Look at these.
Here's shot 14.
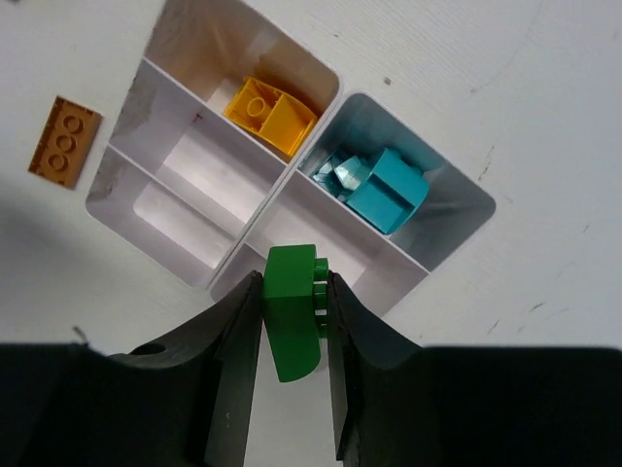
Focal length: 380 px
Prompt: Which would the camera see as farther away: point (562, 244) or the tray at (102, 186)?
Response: point (562, 244)

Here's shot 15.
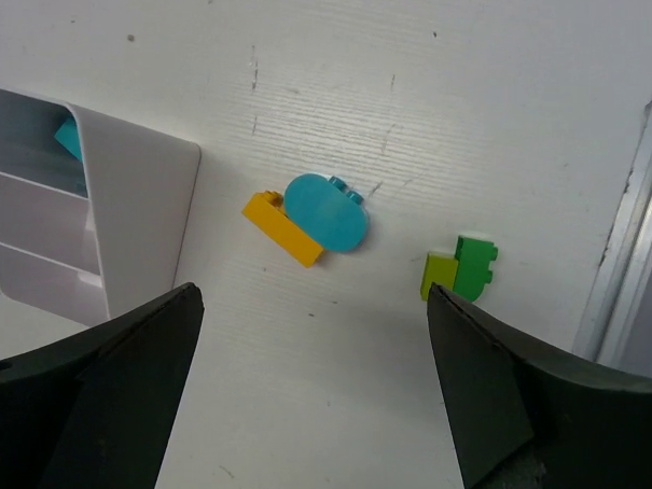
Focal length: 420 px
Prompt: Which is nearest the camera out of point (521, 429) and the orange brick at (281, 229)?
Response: point (521, 429)

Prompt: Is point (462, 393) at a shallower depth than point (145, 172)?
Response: Yep

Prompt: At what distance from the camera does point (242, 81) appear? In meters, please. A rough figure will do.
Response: 0.33

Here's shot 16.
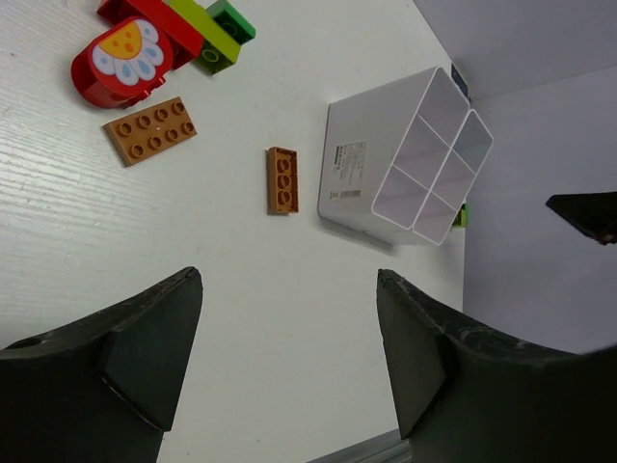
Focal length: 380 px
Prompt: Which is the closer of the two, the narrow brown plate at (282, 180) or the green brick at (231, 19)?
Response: green brick

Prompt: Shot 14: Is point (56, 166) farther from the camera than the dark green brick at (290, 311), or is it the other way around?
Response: point (56, 166)

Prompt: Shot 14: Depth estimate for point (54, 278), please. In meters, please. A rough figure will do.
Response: 0.31

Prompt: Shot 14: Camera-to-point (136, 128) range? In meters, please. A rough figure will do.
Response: 0.23

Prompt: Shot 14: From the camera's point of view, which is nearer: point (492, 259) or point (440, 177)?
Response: point (440, 177)

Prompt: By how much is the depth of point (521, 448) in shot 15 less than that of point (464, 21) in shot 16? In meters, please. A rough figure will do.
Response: 0.60

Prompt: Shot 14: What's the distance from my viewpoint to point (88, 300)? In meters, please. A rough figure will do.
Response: 0.31

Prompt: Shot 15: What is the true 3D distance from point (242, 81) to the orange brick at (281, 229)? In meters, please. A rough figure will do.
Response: 0.12

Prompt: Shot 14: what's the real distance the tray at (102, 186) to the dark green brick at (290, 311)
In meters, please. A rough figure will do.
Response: 0.18

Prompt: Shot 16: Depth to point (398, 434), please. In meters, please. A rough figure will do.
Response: 0.56

